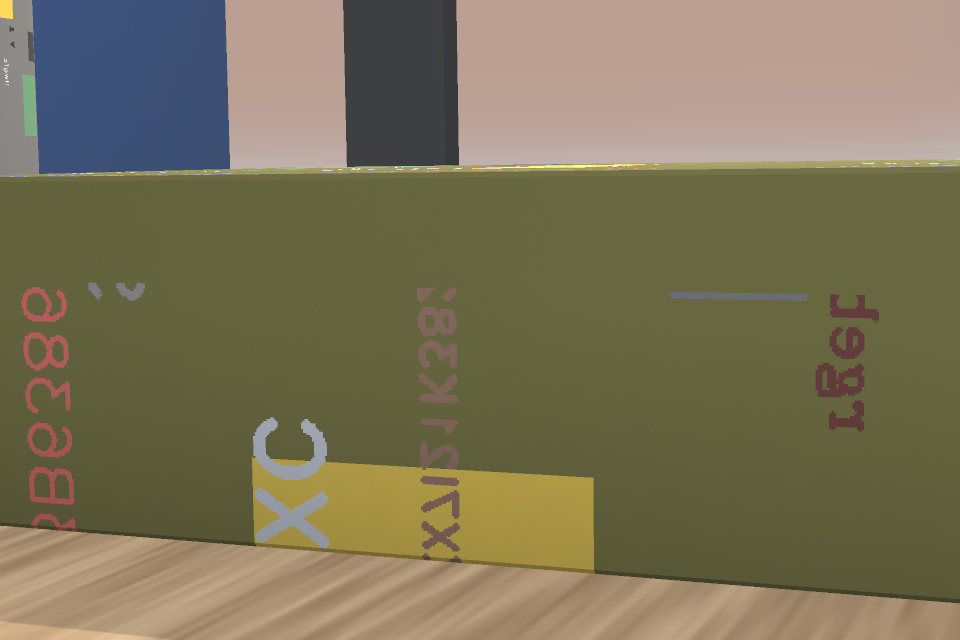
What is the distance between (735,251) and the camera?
8.92 inches

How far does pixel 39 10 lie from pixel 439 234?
1.005 meters

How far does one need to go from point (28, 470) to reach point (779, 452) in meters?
0.126

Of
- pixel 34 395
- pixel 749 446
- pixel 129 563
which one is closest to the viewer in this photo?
pixel 749 446

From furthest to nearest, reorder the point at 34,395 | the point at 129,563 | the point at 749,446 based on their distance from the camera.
the point at 34,395
the point at 129,563
the point at 749,446

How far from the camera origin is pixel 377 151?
120.77 inches

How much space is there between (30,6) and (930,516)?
1.064 feet

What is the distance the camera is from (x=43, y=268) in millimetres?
268

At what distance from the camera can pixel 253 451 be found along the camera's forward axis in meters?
0.257

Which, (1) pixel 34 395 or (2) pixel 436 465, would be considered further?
(1) pixel 34 395

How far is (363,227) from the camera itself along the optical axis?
0.809 ft

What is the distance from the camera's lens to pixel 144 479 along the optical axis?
265mm

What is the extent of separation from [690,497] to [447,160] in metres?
2.815

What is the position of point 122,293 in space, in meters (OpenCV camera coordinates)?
(-0.057, -0.004, 0.263)

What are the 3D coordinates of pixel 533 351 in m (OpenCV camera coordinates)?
(0.008, 0.005, 0.239)

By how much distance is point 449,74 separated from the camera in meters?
3.027

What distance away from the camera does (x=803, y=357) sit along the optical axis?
22.5 centimetres

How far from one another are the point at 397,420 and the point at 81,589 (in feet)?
0.171

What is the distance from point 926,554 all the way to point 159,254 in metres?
0.125

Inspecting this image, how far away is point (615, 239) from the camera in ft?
0.763

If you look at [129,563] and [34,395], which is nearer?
[129,563]

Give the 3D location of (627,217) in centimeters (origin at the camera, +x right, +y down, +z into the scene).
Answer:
(2.1, -1.4, 23.2)
